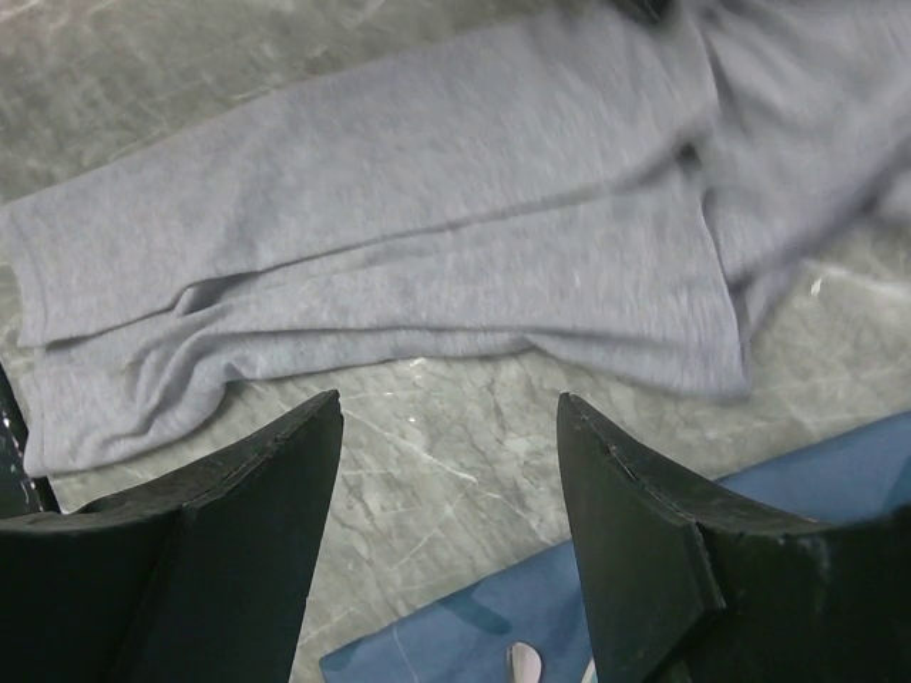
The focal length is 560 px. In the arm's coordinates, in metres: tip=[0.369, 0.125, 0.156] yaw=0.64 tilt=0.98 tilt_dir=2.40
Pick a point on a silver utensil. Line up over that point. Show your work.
Silver utensil: at (523, 655)
Going straight down, the gripper lands at: (531, 396)
Error right in the image: about -0.002 m
Error up in the image: about -0.122 m
Image right, in the arm's axes = (cos(yaw), sin(yaw)) = (cos(0.64), sin(0.64)) = (0.802, 0.597)
Image up, in the arm's axes = (-sin(yaw), cos(yaw)) = (-0.597, 0.802)
Move = error right * image right + error up * image up = -0.002 * (0.802, 0.597) + (-0.122) * (-0.597, 0.802) = (0.071, -0.099) m
Goal = tip + move = (0.369, 0.125) + (0.071, -0.099) = (0.440, 0.026) m
Distance to move = sqrt(0.071^2 + (-0.099)^2) = 0.122 m
Lined up before the move (within 0.02 m)? 0.122 >= 0.02, so no
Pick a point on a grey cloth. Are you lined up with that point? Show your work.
Grey cloth: at (481, 192)
Going straight down, the gripper lands at: (531, 396)
Error right in the image: about -0.024 m
Error up in the image: about 0.105 m
Image right, in the arm's axes = (cos(yaw), sin(yaw)) = (cos(0.64), sin(0.64)) = (0.802, 0.597)
Image up, in the arm's axes = (-sin(yaw), cos(yaw)) = (-0.597, 0.802)
Move = error right * image right + error up * image up = -0.024 * (0.802, 0.597) + 0.105 * (-0.597, 0.802) = (-0.082, 0.070) m
Goal = tip + move = (0.369, 0.125) + (-0.082, 0.070) = (0.287, 0.195) m
Distance to move = sqrt((-0.082)^2 + 0.070^2) = 0.108 m
Lined up (within 0.02 m)? 0.108 >= 0.02, so no
